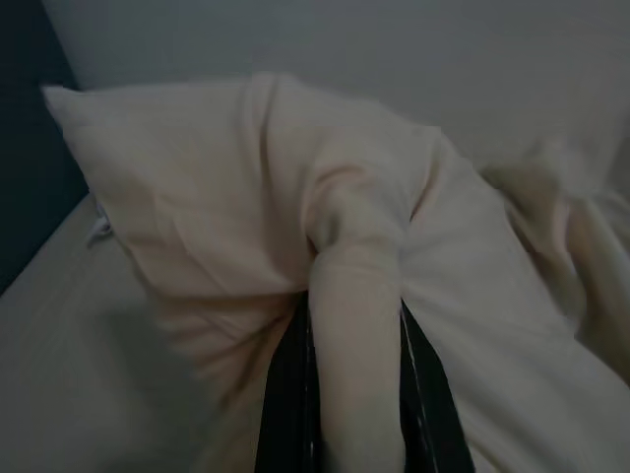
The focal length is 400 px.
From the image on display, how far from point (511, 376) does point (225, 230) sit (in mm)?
98

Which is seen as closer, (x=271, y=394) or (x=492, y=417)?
(x=271, y=394)

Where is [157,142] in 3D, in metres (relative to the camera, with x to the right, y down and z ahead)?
(-0.053, -0.030, 0.133)

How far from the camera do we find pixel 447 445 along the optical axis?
0.063 m

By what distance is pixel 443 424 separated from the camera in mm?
66

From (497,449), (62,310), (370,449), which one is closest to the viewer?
(370,449)

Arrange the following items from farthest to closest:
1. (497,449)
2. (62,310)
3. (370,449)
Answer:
(62,310) > (497,449) > (370,449)

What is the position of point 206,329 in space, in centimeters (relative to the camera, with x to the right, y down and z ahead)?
(-3.5, 2.9, 12.4)

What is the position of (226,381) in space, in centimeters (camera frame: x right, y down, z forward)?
(-2.7, 4.4, 11.9)

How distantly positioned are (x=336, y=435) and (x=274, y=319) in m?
0.055

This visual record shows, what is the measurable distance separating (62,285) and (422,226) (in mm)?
495

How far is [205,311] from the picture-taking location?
4.85 inches

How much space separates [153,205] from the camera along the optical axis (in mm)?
124

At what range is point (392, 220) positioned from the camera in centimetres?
9.8

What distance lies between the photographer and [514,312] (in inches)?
5.79

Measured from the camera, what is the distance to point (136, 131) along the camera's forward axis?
134 mm

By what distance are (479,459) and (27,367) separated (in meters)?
0.443

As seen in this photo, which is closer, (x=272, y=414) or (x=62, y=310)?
(x=272, y=414)

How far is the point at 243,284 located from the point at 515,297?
10.6 cm

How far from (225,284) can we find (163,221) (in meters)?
0.028

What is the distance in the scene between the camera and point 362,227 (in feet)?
0.297

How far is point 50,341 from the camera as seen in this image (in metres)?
0.415

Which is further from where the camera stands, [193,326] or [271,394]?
[193,326]
